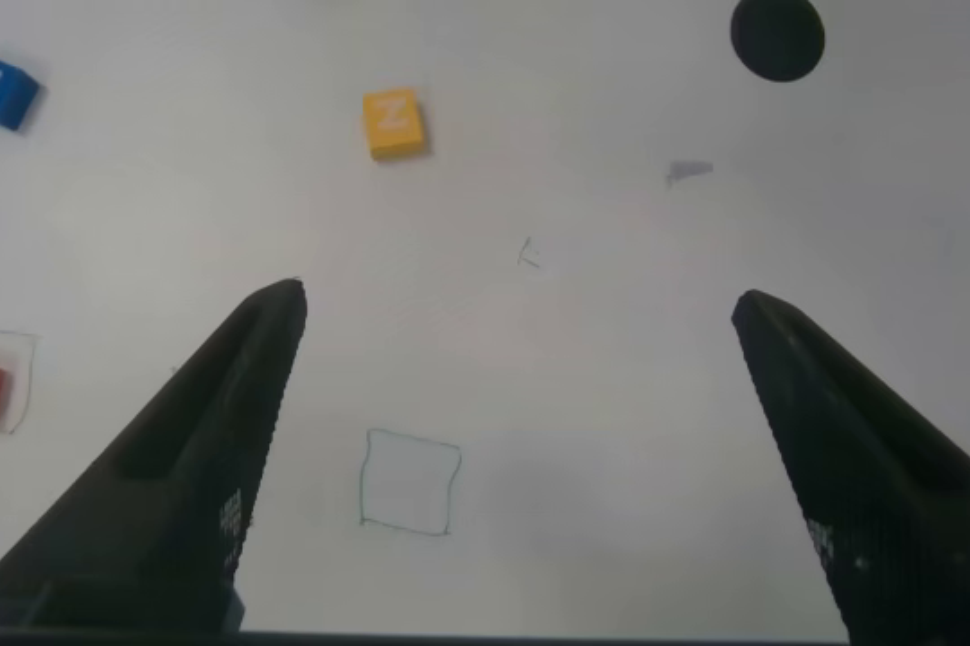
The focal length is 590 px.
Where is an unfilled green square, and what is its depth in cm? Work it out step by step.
Location: (410, 483)
Edge pixels: (399, 528), (415, 438)
Size in the image = sqrt((415 - 399)**2 + (528 - 438)**2) = 91 px
Real size ~ 4.7 cm
Distance from the camera = focal length * real size / size in the image = 590 * 4.7 / 91 = 30.5 cm
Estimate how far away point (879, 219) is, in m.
0.341
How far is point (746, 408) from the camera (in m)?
0.324
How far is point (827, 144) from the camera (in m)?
0.342
